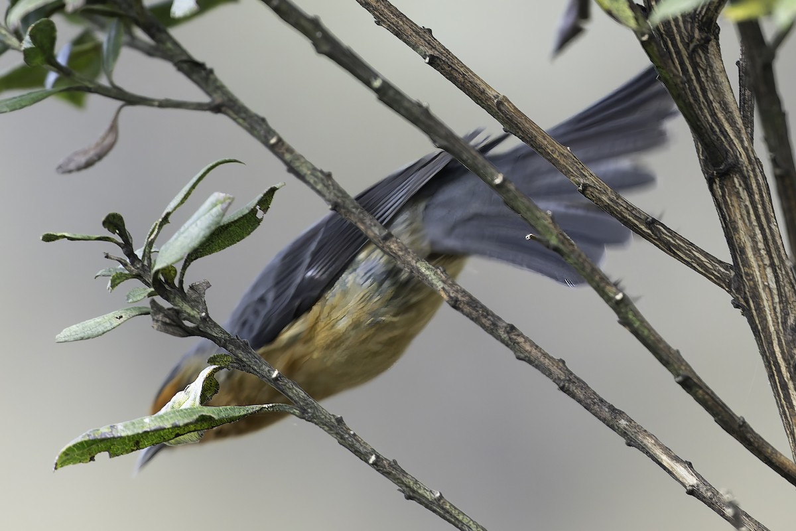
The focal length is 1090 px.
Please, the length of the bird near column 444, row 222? 13.5 cm.
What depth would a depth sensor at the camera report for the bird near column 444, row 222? 22.9 cm.
